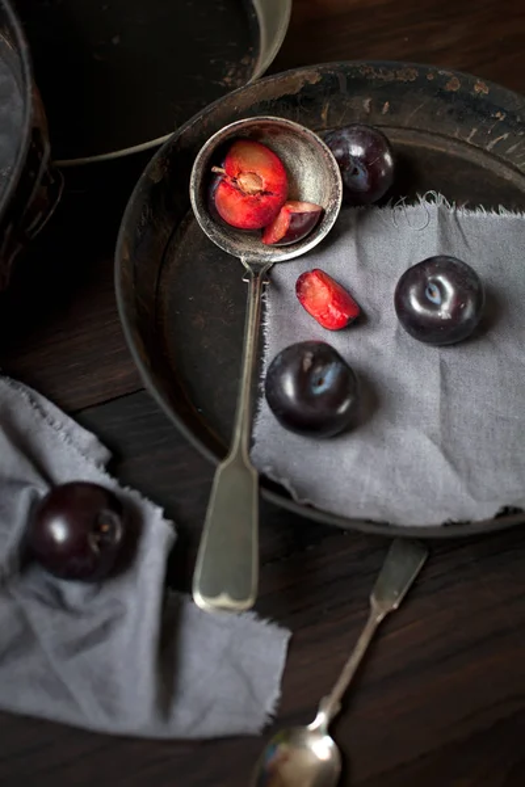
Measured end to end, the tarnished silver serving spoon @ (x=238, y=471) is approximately twenty-three centimetres.
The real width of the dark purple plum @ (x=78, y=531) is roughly five centimetres.
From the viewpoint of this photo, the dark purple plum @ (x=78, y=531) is fifty-four centimetres away.
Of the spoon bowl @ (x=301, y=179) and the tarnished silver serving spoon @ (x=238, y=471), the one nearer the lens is the tarnished silver serving spoon.
